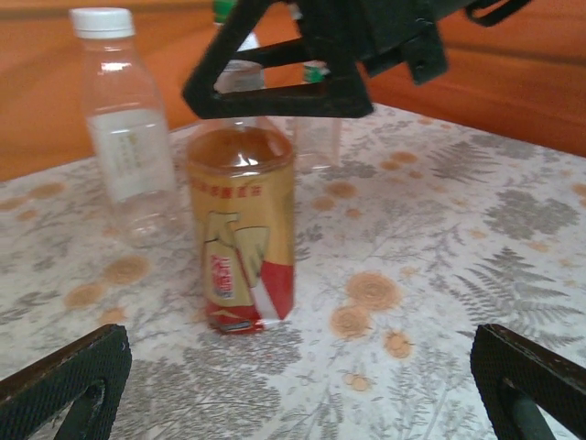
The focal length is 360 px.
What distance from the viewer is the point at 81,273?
31.8cm

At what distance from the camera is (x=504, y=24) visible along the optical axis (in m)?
0.586

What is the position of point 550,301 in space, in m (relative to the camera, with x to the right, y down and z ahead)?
(0.219, 0.070, 0.301)

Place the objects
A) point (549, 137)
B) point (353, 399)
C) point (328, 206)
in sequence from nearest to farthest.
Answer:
point (353, 399), point (328, 206), point (549, 137)

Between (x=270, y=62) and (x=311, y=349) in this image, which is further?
(x=311, y=349)

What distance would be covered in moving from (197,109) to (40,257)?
277mm

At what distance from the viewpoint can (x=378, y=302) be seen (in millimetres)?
298

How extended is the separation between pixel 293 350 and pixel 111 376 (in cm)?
18.5

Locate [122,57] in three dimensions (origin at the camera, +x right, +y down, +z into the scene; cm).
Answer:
(-13.0, -12.3, 26.9)

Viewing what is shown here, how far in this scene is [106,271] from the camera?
0.320 m

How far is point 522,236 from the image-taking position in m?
0.376

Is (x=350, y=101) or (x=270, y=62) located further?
(x=270, y=62)

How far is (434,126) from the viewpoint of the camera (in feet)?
2.119

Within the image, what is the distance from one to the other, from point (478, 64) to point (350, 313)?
57.0cm

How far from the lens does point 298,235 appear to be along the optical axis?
37.1 cm

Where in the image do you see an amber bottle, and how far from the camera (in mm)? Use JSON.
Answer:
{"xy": [240, 239], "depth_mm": 217}

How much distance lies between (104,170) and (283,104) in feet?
0.728

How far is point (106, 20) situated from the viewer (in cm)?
24.8
